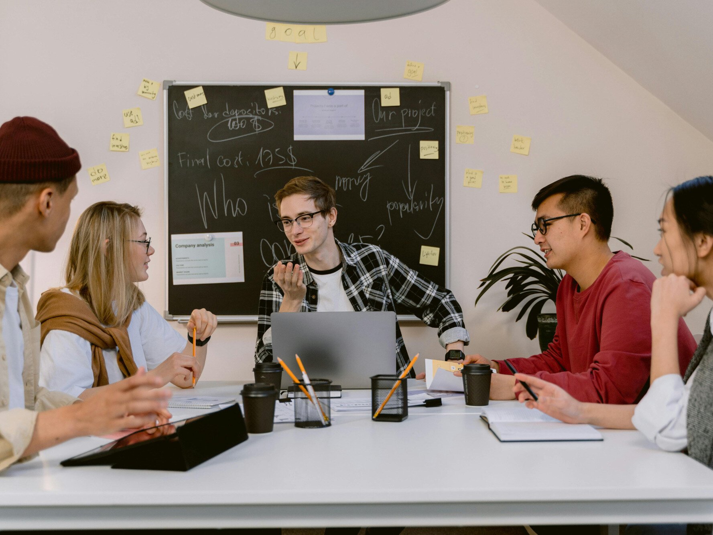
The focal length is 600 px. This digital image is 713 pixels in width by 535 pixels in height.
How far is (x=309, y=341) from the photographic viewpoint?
1744 mm

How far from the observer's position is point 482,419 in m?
1.39

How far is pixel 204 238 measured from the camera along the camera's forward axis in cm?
302

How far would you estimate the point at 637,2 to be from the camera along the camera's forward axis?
8.32 ft

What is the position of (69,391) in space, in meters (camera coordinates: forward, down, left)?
(1.72, 0.35, 0.82)

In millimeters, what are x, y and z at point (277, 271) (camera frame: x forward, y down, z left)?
(2308, 14, 304)

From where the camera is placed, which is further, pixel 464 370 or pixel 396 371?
pixel 396 371

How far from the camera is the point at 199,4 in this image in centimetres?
306

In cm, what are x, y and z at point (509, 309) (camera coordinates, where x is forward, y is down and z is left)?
(284, 20, -73)

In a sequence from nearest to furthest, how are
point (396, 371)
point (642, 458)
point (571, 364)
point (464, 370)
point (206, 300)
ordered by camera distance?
point (642, 458) → point (464, 370) → point (571, 364) → point (396, 371) → point (206, 300)

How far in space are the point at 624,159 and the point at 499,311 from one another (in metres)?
1.02

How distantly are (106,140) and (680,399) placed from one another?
9.41ft

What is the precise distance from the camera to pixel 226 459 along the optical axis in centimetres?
110

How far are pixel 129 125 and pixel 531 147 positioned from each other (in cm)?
207

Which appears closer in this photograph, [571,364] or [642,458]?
[642,458]

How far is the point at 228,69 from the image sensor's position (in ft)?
10.1

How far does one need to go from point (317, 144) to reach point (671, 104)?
182 cm

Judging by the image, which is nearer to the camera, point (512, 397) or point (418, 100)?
point (512, 397)

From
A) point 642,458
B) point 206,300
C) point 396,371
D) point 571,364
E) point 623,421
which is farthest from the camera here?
point 206,300

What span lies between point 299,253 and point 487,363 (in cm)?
99

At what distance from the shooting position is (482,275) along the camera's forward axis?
3.05 meters

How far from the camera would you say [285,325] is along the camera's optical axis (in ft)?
5.70

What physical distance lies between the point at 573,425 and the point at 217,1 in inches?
54.1
